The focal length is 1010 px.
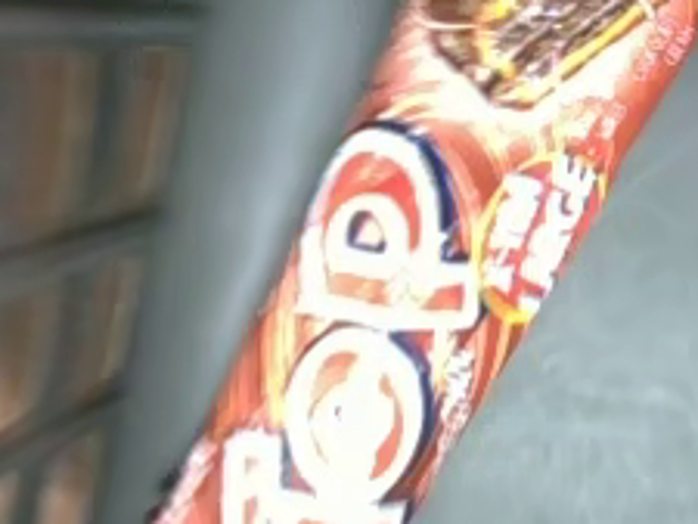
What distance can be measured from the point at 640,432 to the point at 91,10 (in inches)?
4.47

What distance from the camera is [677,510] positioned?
0.179m

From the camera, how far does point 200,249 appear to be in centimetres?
19.1

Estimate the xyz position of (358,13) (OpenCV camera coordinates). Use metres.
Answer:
(0.002, -0.041, 0.172)

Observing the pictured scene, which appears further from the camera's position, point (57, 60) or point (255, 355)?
point (255, 355)

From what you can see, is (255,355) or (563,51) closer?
(563,51)

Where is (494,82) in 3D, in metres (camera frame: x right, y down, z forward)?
(0.023, -0.028, 0.158)

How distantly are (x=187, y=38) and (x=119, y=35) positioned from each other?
0.055ft

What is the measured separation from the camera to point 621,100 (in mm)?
153

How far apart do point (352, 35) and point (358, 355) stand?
53 mm

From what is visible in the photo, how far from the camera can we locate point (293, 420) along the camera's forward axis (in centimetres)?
17.8

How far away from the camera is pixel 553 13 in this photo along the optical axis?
0.153m

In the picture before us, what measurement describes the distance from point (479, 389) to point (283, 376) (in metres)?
0.034

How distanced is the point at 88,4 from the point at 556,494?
0.115 meters

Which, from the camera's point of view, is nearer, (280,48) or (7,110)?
(7,110)

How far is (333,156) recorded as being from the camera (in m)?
0.168

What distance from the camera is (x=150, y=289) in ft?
0.636

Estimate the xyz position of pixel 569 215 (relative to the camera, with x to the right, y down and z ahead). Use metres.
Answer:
(0.036, -0.008, 0.162)

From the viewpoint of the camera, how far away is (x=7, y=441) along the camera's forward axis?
17.1cm

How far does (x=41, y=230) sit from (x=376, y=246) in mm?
51

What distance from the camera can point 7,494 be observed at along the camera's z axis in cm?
17.7
